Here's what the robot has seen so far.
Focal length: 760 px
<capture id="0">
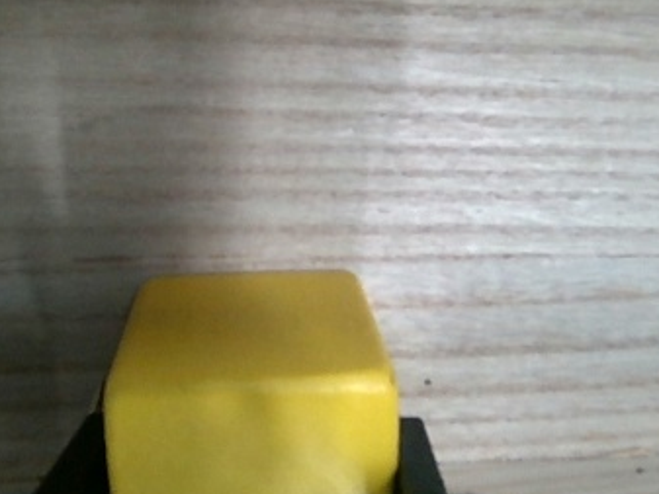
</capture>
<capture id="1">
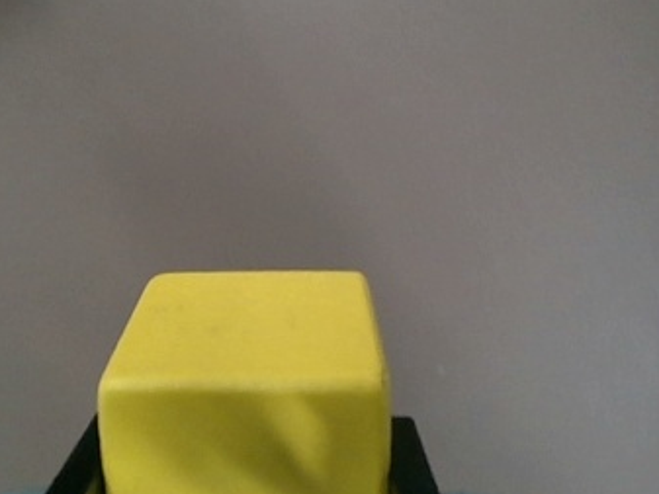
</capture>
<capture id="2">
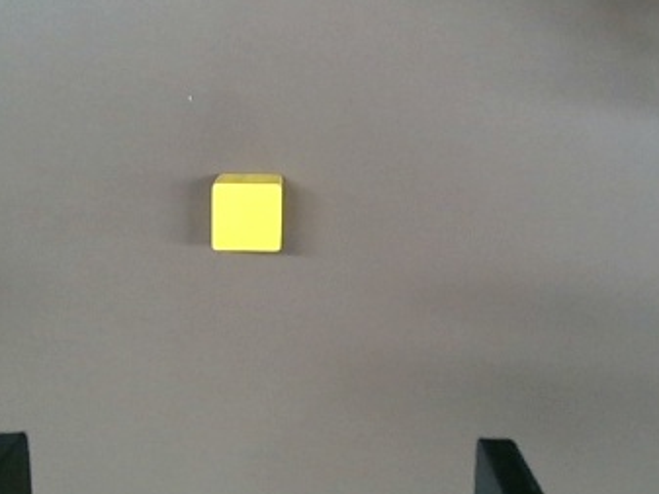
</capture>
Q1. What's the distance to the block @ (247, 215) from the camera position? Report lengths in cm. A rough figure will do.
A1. 54 centimeters

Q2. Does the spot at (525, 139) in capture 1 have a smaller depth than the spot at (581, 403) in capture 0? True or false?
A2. false

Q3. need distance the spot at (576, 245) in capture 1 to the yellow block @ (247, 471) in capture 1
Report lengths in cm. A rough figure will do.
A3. 43 centimeters

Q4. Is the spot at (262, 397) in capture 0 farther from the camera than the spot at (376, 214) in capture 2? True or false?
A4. false

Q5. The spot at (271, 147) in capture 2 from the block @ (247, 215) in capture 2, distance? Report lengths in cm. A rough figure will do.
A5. 7 centimeters

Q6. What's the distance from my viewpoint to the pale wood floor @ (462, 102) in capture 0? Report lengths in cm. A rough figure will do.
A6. 16 centimeters

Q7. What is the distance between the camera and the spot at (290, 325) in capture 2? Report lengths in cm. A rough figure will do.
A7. 61 centimeters

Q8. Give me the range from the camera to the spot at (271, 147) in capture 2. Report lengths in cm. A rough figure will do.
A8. 57 centimeters

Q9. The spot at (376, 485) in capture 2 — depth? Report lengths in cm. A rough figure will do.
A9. 64 centimeters

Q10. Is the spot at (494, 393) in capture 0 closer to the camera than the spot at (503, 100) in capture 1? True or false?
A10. true

